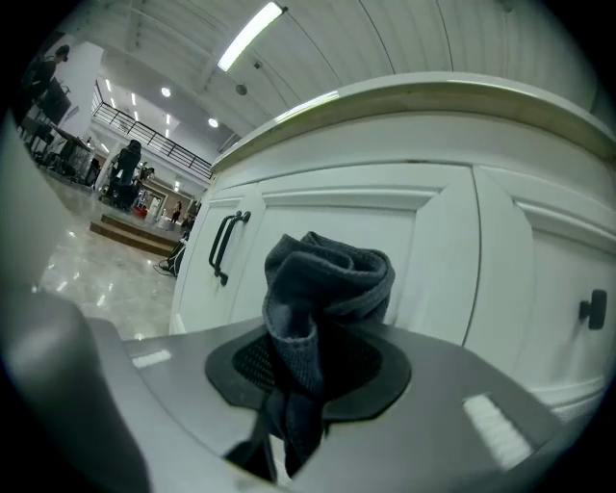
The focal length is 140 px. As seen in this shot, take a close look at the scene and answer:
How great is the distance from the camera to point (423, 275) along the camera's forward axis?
0.078 m

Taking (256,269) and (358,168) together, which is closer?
(358,168)

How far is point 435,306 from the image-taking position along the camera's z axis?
6.7 cm

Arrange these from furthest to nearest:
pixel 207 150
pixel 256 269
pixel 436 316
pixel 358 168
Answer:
pixel 207 150 > pixel 256 269 > pixel 358 168 > pixel 436 316

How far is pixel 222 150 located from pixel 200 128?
147.8cm

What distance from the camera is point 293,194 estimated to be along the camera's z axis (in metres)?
0.168

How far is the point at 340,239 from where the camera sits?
0.393 feet

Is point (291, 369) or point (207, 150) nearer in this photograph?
point (291, 369)

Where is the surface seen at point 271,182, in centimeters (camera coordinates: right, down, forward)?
(-5.6, -9.3, 20.6)

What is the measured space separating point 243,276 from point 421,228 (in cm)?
19.4

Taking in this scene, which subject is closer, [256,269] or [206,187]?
[256,269]

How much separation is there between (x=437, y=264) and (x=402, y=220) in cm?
3.9

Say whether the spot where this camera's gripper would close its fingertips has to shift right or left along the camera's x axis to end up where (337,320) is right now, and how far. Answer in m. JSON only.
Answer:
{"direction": "right", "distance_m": 0.025}

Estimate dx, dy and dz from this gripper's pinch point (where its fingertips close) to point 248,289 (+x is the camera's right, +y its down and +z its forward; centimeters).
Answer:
(-6.6, 0.3, 5.8)

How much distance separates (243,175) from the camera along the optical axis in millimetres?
278

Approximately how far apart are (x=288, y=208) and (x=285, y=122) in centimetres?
16.2

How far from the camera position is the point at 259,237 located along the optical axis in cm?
18.2

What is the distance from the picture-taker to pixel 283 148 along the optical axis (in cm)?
22.3

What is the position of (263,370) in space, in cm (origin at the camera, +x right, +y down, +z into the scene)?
(-2.7, 7.6, 6.8)

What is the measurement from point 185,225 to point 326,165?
22.943 feet

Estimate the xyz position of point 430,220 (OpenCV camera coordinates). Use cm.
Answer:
(8.5, -1.7, 8.3)

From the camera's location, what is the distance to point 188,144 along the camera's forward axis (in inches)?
172.76

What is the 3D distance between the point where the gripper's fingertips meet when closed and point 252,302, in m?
0.077

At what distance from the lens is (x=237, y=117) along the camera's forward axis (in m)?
2.110

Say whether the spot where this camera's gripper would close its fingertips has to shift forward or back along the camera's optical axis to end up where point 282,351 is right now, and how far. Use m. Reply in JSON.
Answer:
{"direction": "back", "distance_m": 0.033}

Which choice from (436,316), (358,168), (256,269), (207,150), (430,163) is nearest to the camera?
(436,316)

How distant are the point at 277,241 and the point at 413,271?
0.133 meters
